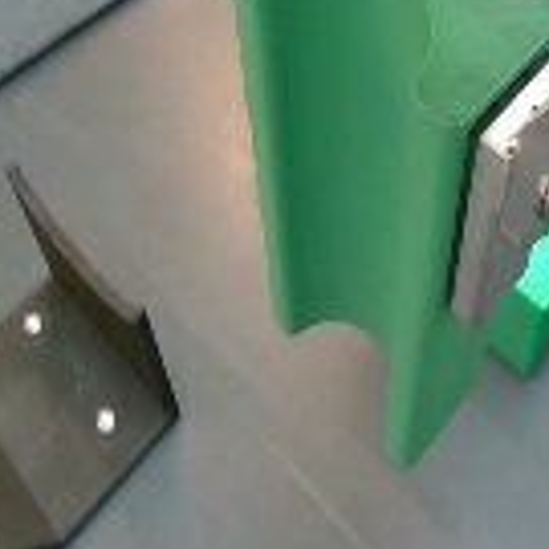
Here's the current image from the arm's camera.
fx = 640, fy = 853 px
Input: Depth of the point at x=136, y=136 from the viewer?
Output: Around 48.7 cm
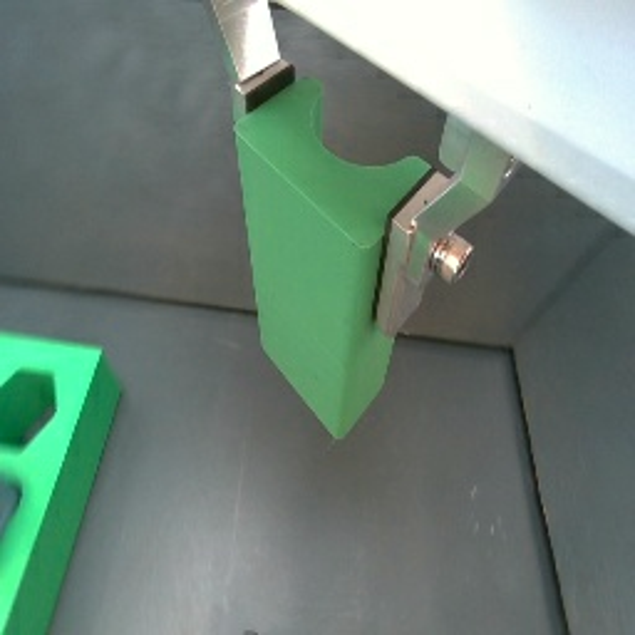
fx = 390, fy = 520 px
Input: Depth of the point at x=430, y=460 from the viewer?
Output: Around 33.6 cm
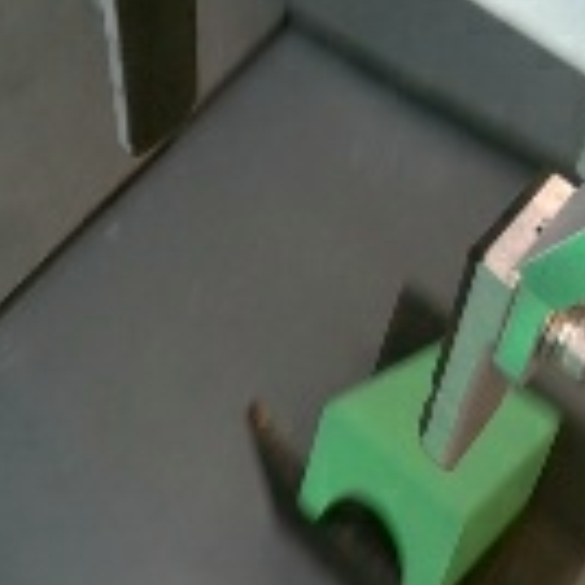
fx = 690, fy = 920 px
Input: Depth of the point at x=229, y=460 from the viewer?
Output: Around 35.4 cm
